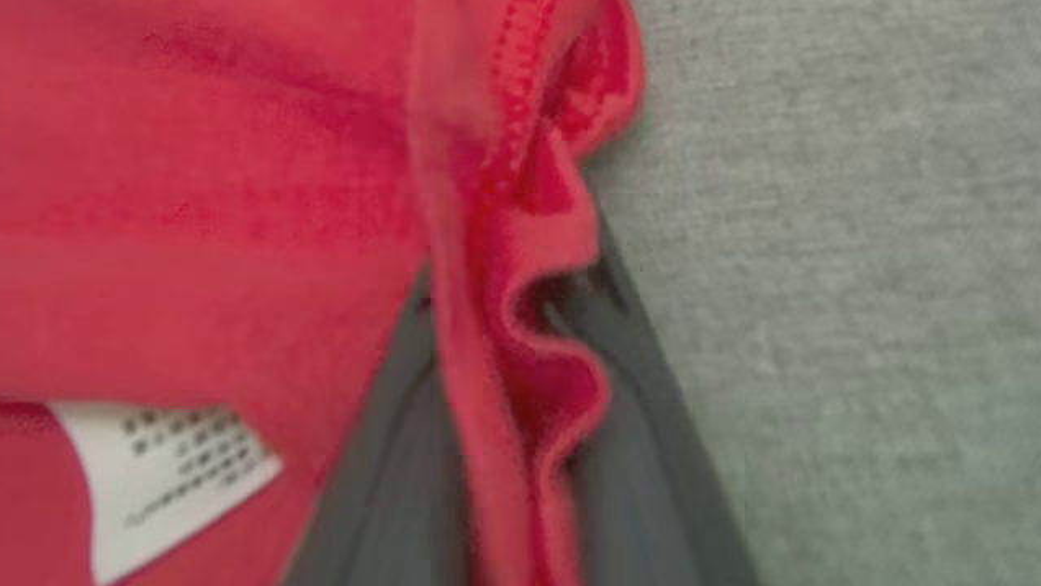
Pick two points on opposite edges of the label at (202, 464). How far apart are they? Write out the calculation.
Actual span ≈ 2.2 cm
Edge pixels: (90, 492), (267, 448)
Span in the image = √((267 − 90)² + (492 − 448)²) = 182 px
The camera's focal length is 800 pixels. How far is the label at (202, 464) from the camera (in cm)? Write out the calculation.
Distance from the camera = focal length × actual span ÷ span in the image = 800 × 2.2 ÷ 182 = 9.7 cm
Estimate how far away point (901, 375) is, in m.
0.085
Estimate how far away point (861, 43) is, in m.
0.107
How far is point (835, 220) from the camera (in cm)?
9.5
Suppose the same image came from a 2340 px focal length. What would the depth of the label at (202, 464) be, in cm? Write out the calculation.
Distance from the camera = focal length × actual span ÷ span in the image = 2340 × 2.2 ÷ 182 = 28.3 cm
